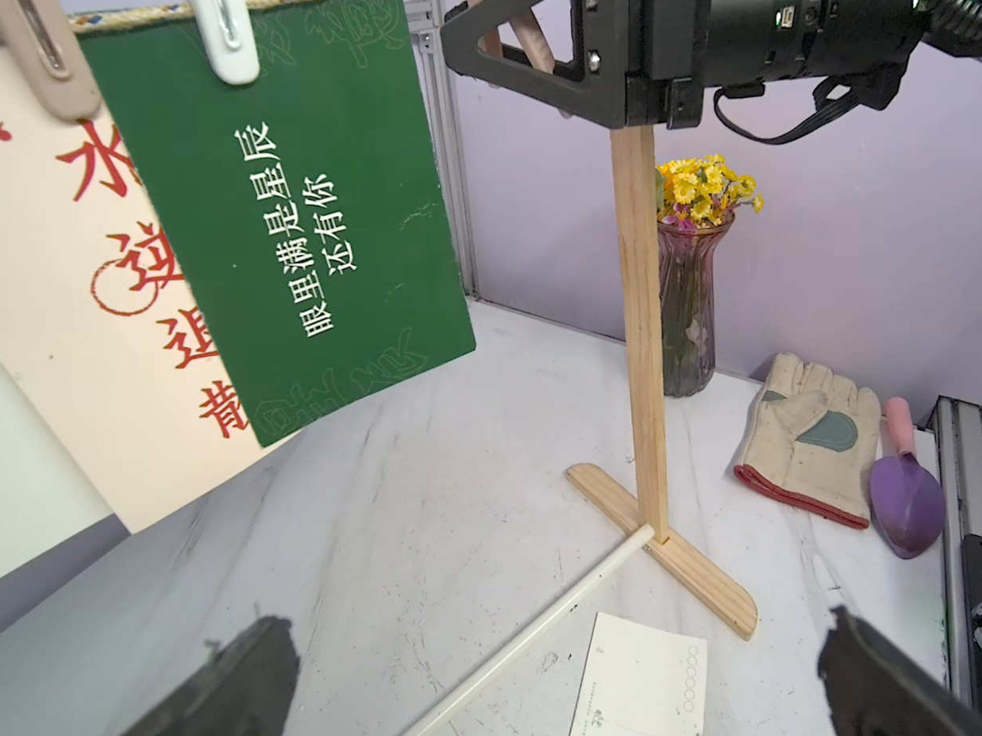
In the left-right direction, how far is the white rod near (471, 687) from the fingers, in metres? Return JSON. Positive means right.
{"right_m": -0.074}
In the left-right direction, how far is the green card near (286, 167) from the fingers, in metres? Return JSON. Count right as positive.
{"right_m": -0.106}
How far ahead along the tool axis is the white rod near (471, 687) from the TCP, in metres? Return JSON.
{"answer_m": 0.193}
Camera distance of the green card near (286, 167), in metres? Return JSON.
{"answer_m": 0.202}
